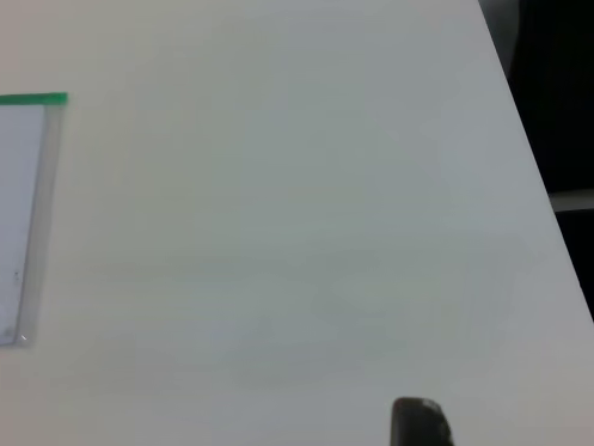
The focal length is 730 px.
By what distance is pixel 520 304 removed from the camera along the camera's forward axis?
0.53 metres

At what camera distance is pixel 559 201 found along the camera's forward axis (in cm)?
105.2

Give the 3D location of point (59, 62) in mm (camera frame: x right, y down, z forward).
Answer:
(-211, -142, 650)

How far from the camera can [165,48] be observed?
667 millimetres

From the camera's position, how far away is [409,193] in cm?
58.3

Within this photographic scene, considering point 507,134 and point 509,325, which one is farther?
point 507,134

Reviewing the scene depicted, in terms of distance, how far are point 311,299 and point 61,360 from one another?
0.18 meters

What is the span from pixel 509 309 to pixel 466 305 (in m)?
0.03

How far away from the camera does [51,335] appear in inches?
19.73

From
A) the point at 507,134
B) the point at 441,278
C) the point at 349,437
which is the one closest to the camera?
the point at 349,437

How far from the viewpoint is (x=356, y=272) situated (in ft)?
1.77

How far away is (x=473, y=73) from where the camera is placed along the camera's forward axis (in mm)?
664

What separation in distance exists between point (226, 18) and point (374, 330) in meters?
0.35

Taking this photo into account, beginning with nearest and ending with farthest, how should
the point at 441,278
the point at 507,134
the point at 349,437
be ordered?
the point at 349,437
the point at 441,278
the point at 507,134

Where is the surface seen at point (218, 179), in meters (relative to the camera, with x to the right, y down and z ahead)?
(-0.063, -0.035, 0.585)

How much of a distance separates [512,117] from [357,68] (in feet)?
0.46

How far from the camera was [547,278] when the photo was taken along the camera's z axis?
0.54m

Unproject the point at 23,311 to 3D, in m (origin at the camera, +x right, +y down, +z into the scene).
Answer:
(-0.193, 0.063, 0.510)

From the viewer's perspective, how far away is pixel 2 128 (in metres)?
0.60

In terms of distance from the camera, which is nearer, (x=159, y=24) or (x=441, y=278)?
(x=441, y=278)

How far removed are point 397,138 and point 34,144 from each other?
30.0cm

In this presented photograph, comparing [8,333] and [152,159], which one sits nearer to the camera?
[8,333]

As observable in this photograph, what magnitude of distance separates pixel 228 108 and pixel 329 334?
0.750ft
